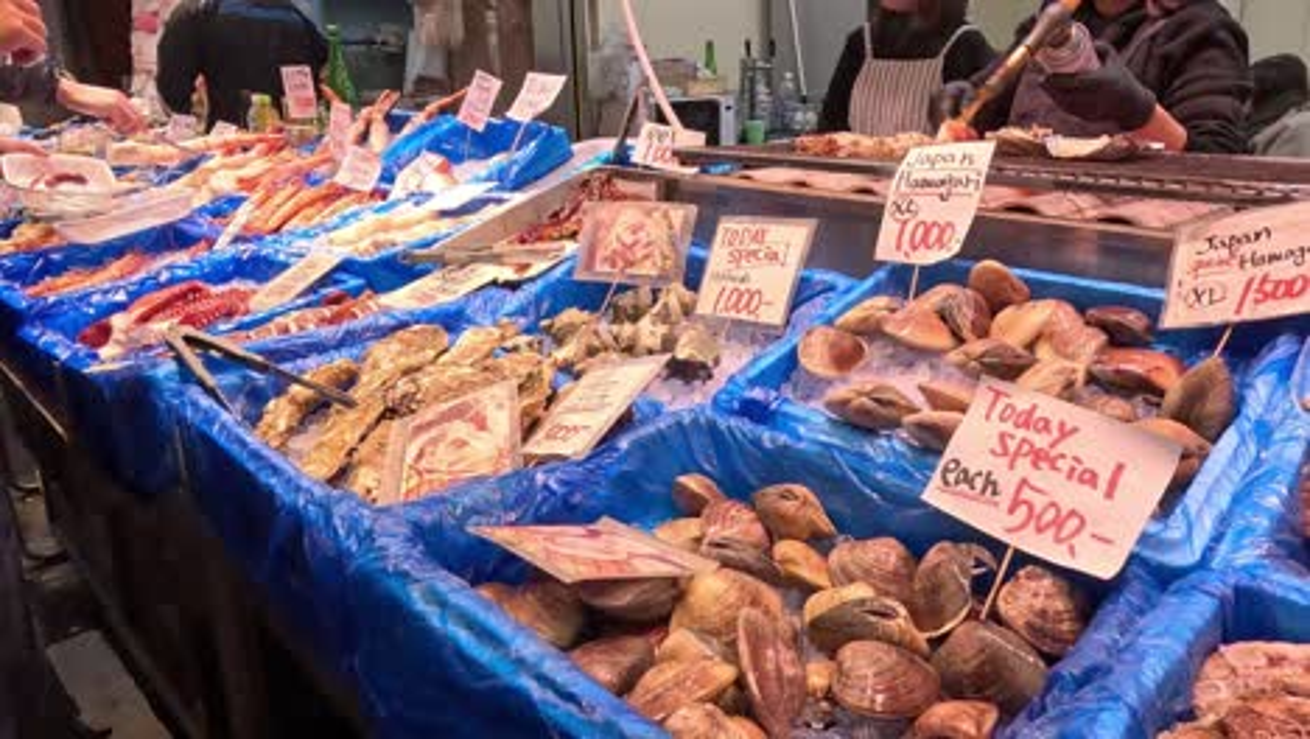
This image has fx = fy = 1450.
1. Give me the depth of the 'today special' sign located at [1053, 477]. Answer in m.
roughly 1.028 m
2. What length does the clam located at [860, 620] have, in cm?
roughly 8.7 cm
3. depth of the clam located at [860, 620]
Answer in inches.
roughly 40.6 in
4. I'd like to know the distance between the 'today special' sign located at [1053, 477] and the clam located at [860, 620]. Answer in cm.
roughly 17.1 cm
